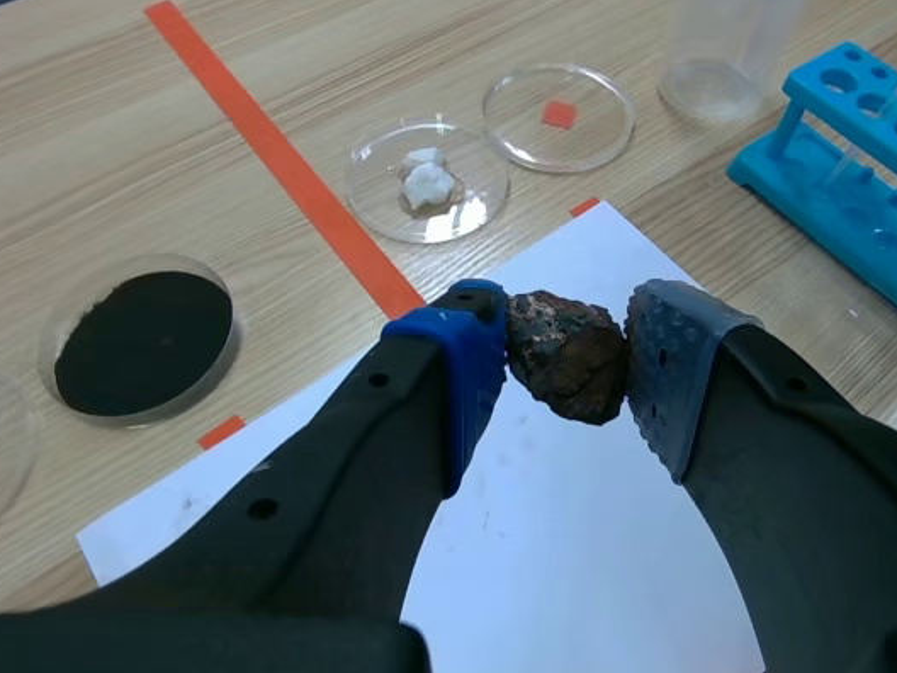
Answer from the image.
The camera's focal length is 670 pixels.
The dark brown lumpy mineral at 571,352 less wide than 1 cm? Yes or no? no
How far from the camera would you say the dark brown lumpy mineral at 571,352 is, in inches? 5 in
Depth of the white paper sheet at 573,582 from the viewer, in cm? 27 cm
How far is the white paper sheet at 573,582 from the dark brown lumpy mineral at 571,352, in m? 0.16 m
